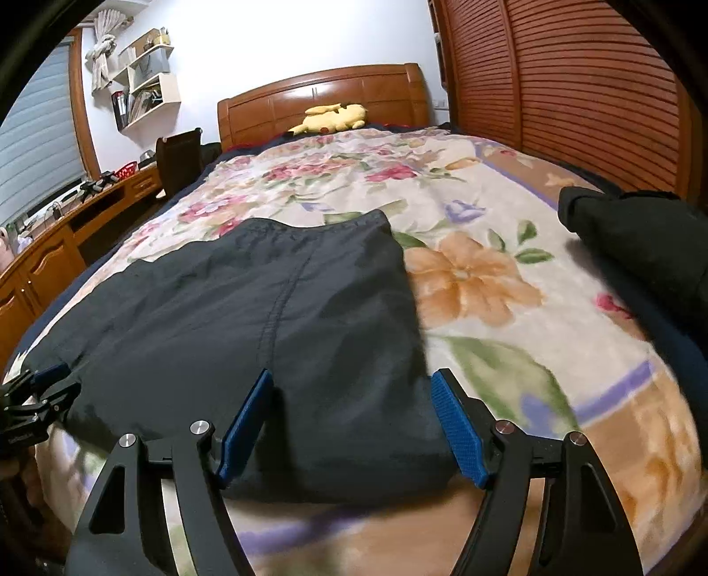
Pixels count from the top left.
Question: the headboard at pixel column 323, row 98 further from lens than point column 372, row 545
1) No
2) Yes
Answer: 2

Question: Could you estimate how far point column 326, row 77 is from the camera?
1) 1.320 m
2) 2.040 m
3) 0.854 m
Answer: 1

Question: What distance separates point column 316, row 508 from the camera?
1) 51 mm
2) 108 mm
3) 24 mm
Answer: 2

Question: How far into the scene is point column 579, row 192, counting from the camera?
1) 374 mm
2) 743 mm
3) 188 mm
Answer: 3

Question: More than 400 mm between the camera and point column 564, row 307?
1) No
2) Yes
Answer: 1

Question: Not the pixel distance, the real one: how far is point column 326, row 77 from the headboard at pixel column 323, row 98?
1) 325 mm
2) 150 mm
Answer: 2

